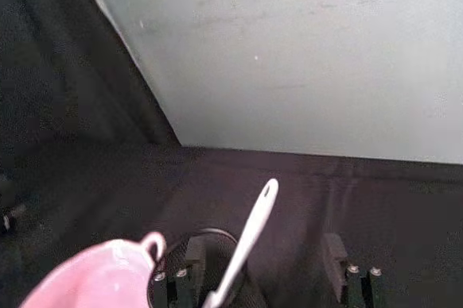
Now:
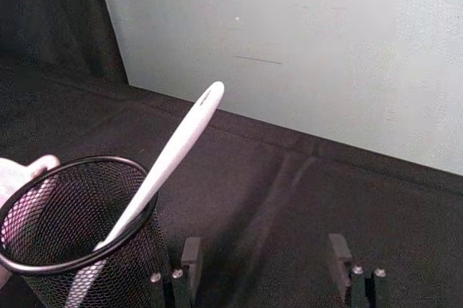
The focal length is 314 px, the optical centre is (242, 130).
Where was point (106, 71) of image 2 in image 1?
[154, 128]
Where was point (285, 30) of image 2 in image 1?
[302, 57]
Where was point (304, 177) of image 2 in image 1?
[351, 199]
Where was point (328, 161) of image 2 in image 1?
[368, 180]
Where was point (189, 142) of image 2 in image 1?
[262, 222]
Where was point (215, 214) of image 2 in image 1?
[286, 248]
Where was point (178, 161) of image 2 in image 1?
[257, 234]
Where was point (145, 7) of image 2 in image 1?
[175, 67]
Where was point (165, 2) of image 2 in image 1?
[191, 59]
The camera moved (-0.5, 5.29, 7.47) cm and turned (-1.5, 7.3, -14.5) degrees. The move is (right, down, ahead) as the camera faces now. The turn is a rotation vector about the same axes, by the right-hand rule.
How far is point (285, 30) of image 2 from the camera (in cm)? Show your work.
Match in image 1: (302, 57)
Lens distortion: small
Corrected for the turn = (302, 57) rotated by (1.5, -7.3, 14.5) degrees = (279, 62)
Disparity in y = 62 − 30 = 32 px
Pixels from centre = 62 − 130 = -68 px
Depth = (focal length × move down − pixels from centre × move ahead) / disparity = (314 × 5.29 − (-68) × 7.47) / 32 = (1661.06 − (-507.96)) / 32 = 2169.02 / 32 = 67.8 cm
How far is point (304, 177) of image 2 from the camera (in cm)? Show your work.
Match in image 1: (351, 199)
Lens distortion: small
Corrected for the turn = (351, 199) rotated by (1.5, -7.3, 14.5) degrees = (289, 208)
Disparity in y = 208 − 177 = 31 px
Pixels from centre = 208 − 130 = 78 px
Depth = (focal length × move down − pixels from centre × move ahead) / disparity = (314 × 5.29 − 78 × 7.47) / 31 = (1661.06 − 582.66) / 31 = 1078.4 / 31 = 34.8 cm
